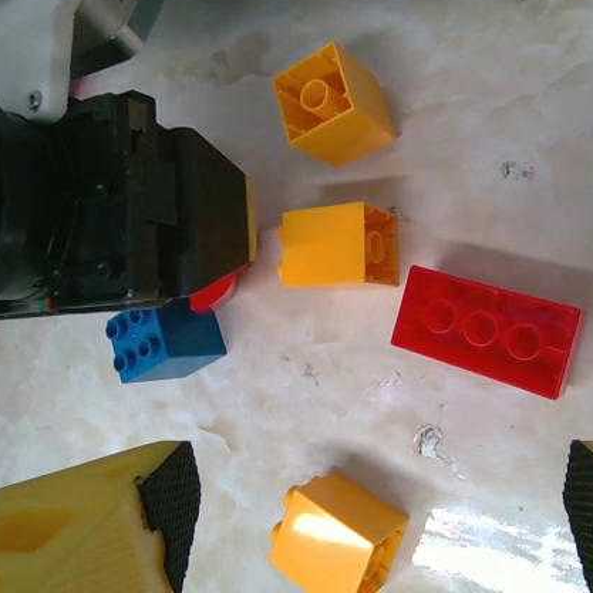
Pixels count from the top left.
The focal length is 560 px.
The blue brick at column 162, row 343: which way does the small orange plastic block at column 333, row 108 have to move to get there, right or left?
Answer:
left
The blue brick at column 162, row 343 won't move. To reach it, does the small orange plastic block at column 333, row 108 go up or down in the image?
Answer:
down
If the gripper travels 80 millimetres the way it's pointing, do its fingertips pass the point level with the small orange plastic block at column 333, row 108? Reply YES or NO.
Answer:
NO
